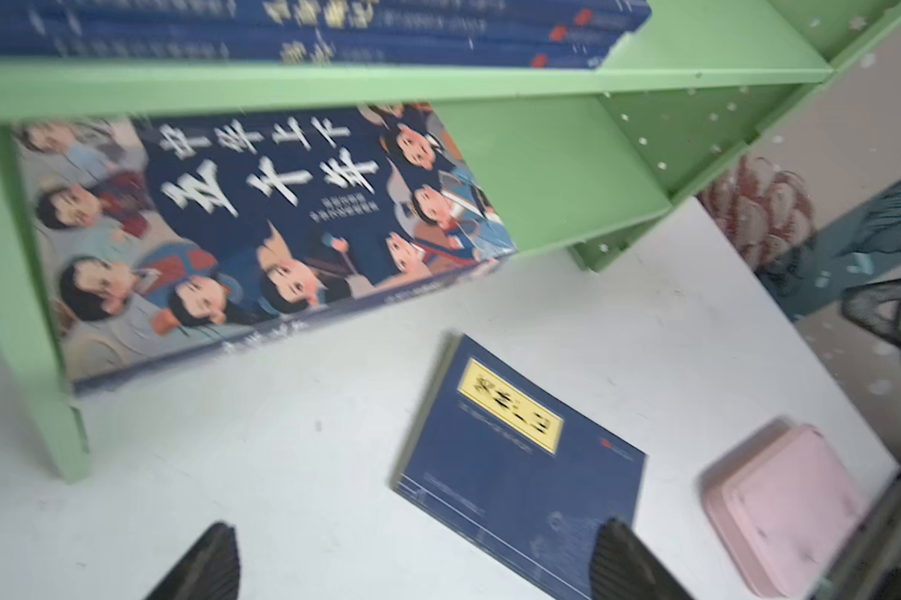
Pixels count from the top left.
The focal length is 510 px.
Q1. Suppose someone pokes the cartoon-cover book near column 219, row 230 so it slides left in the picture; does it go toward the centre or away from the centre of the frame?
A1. away from the centre

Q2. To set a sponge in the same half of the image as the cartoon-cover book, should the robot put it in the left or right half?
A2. left

